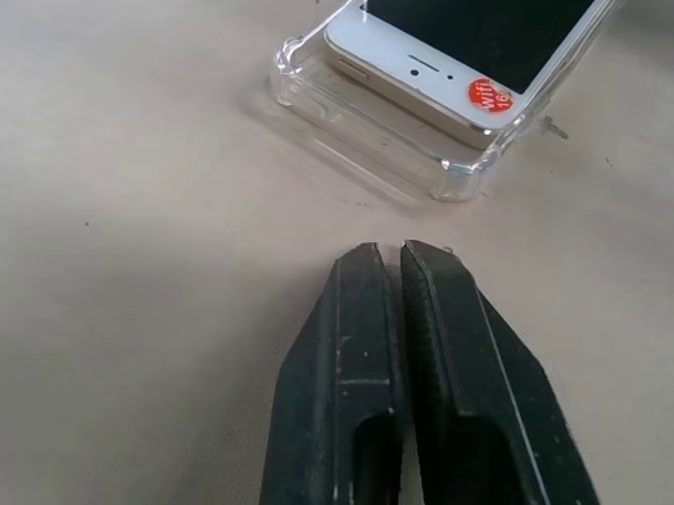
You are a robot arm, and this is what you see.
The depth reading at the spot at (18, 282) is 10 cm.
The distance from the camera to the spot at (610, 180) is 14 cm.
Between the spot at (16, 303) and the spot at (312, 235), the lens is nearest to the spot at (16, 303).
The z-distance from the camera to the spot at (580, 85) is 13 cm.
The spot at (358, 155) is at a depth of 12 cm.
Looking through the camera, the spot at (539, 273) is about 12 cm away.
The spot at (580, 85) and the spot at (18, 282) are 14 cm apart.
